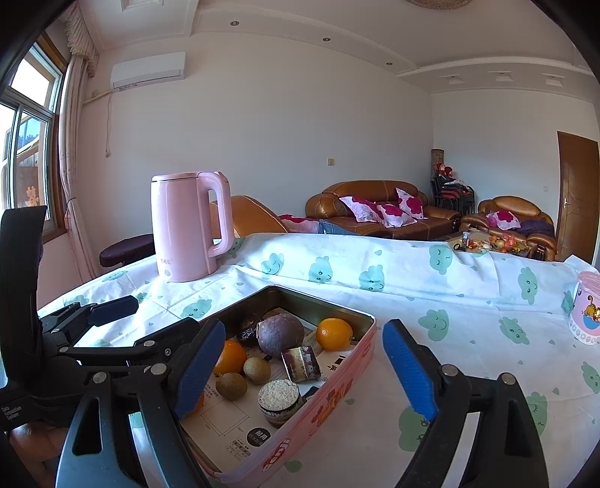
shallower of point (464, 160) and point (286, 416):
Point (286, 416)
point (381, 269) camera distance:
0.361 m
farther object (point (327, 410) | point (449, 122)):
Point (449, 122)
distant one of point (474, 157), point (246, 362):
Point (474, 157)
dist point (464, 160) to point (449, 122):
0.803 m
